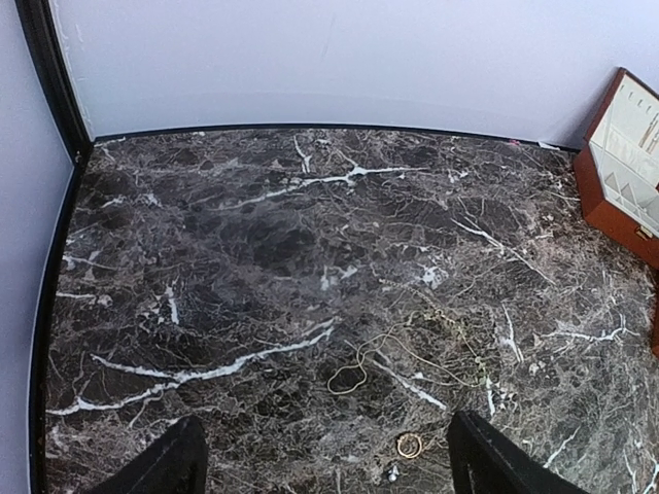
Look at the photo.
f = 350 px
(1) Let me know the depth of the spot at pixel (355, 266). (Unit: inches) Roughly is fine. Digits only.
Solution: 14
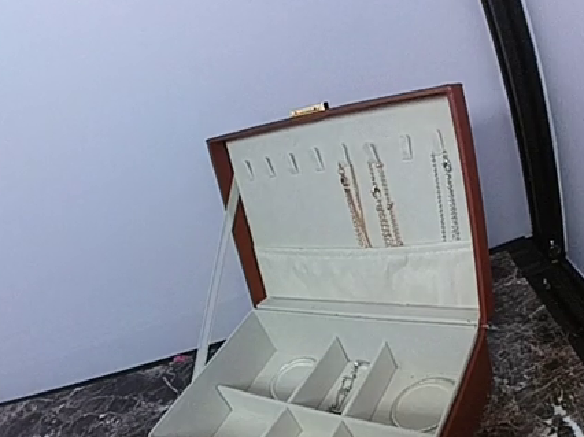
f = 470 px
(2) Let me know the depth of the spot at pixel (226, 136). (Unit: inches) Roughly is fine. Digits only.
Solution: 16
